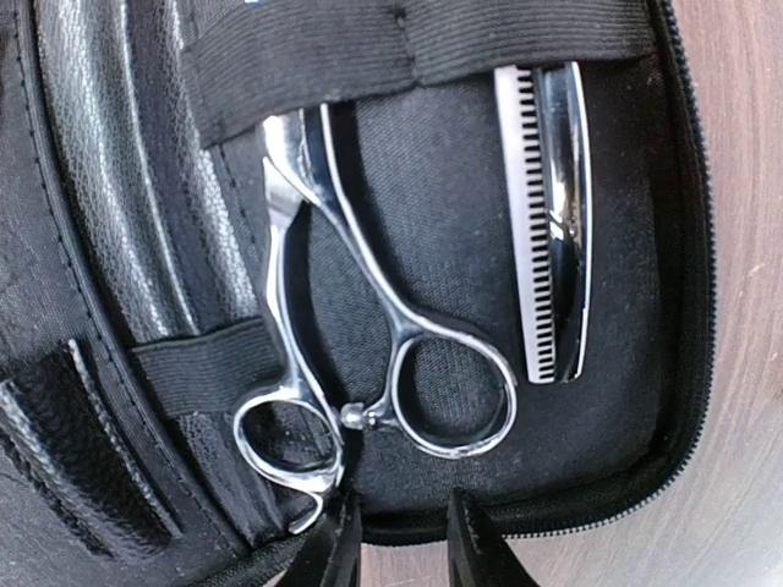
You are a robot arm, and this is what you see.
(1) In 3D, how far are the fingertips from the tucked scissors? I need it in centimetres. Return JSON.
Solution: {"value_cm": 8.2}
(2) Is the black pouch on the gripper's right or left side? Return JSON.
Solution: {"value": "left"}
